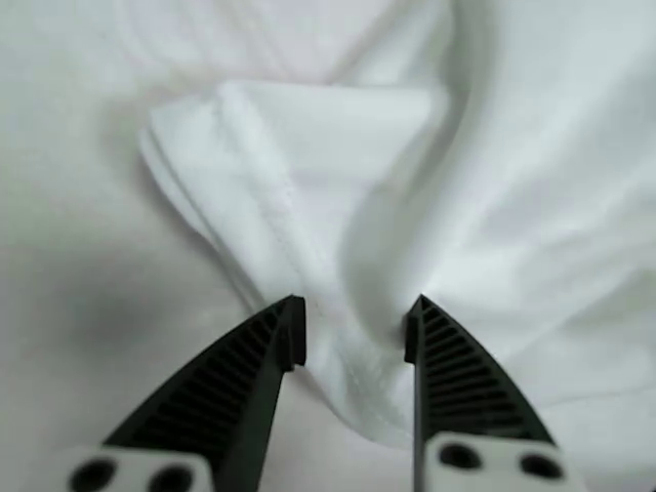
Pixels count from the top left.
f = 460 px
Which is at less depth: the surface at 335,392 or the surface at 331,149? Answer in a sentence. Of the surface at 335,392 and the surface at 331,149, the shallower in depth is the surface at 331,149.
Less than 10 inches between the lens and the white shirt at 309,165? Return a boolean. True
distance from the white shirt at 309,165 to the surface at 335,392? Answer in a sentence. As the crow flies, the white shirt at 309,165 to the surface at 335,392 is 3 inches.
